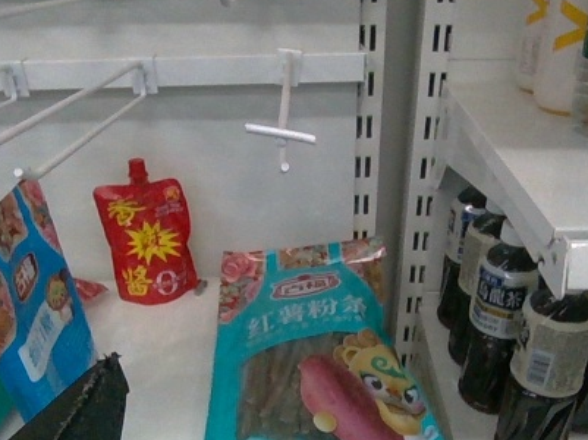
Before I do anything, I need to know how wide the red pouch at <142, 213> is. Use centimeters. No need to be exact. 9
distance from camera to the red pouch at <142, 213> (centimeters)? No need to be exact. 65
